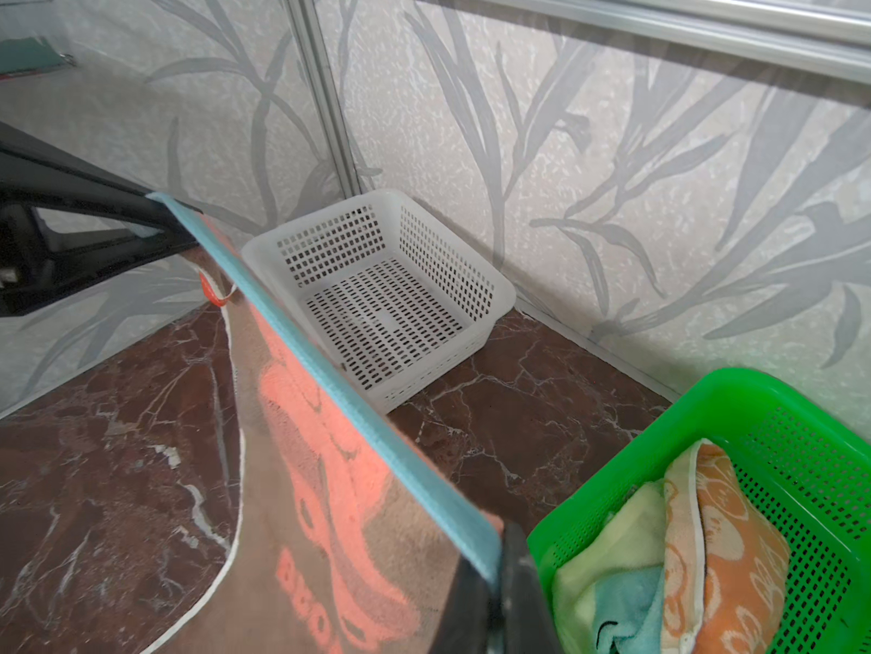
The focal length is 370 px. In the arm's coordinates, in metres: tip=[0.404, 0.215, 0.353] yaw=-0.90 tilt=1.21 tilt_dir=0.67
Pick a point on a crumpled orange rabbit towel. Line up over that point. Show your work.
Crumpled orange rabbit towel: pixel (722, 567)
Where the gripper would land: (482, 649)
Error right in the image ≈ 0.197 m
Error up in the image ≈ 0.042 m
Image right, in the arm's axes = (cos(yaw), sin(yaw)) = (cos(-0.90), sin(-0.90)) = (0.622, -0.783)
Image up, in the arm's axes = (-sin(yaw), cos(yaw)) = (0.783, 0.622)
Move = error right × image right + error up × image up = 0.197 × (0.622, -0.783) + 0.042 × (0.783, 0.622) = (0.155, -0.128) m
Goal = tip + move = (0.404, 0.215) + (0.155, -0.128) = (0.559, 0.087) m
Length of the move = √(0.155² + (-0.128)²) = 0.201 m
Lined up to begin with (within 0.02 m)? 0.201 ≥ 0.02, so no
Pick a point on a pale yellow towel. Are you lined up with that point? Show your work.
Pale yellow towel: pixel (609, 544)
Where the gripper would land: (482, 649)
Error right in the image ≈ 0.126 m
Error up in the image ≈ 0.074 m
Image right, in the arm's axes = (cos(yaw), sin(yaw)) = (cos(-0.90), sin(-0.90)) = (0.622, -0.783)
Image up, in the arm's axes = (-sin(yaw), cos(yaw)) = (0.783, 0.622)
Move = error right × image right + error up × image up = 0.126 × (0.622, -0.783) + 0.074 × (0.783, 0.622) = (0.136, -0.053) m
Goal = tip + move = (0.404, 0.215) + (0.136, -0.053) = (0.540, 0.162) m
Length of the move = √(0.136² + (-0.053)²) = 0.146 m
Lined up (within 0.02 m)? 0.146 ≥ 0.02, so no
